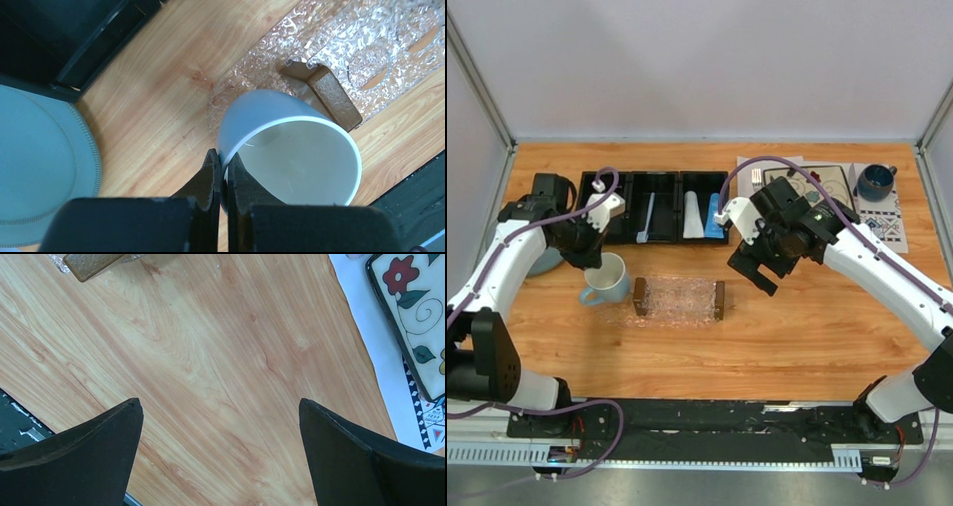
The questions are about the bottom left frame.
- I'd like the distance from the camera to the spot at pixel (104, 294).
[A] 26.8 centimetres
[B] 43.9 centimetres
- [A]
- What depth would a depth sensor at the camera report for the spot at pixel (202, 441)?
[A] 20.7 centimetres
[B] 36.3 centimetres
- [B]
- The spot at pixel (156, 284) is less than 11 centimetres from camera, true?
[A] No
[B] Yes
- [A]
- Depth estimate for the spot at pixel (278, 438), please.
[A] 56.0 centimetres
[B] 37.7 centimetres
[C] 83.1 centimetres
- [B]
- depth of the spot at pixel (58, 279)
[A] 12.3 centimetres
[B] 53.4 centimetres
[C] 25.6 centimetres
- [C]
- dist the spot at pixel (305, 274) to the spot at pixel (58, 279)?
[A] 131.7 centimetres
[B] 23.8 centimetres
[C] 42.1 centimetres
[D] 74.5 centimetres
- [B]
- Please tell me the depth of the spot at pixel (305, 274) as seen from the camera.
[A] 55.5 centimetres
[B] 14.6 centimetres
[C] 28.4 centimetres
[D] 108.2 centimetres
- [C]
